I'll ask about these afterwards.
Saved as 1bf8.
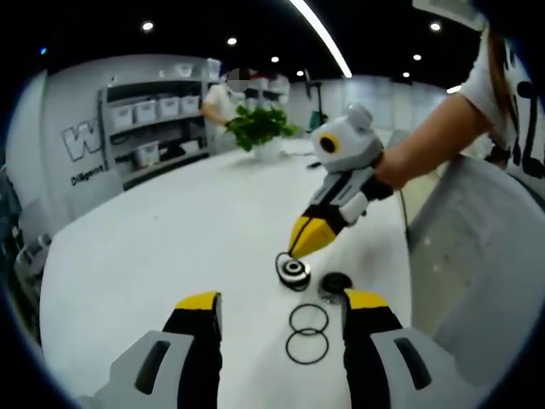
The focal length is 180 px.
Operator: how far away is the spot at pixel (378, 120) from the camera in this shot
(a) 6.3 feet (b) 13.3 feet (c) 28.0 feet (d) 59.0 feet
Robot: (b) 13.3 feet
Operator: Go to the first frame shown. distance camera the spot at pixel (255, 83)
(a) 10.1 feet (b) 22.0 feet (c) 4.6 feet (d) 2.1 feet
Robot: (a) 10.1 feet
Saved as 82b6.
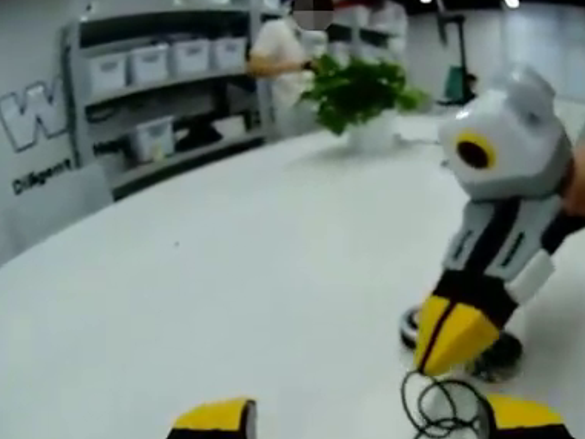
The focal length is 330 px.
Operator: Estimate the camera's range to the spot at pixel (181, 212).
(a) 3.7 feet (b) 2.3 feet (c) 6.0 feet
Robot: (b) 2.3 feet
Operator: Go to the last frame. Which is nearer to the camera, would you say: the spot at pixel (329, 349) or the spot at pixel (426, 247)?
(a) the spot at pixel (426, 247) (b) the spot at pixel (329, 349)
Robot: (b) the spot at pixel (329, 349)
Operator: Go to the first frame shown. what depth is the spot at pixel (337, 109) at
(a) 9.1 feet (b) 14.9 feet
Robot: (b) 14.9 feet
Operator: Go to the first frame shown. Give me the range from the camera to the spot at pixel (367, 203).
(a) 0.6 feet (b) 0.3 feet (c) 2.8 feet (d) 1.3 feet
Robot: (a) 0.6 feet
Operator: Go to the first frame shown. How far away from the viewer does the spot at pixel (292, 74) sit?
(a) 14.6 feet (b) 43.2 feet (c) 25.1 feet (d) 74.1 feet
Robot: (a) 14.6 feet
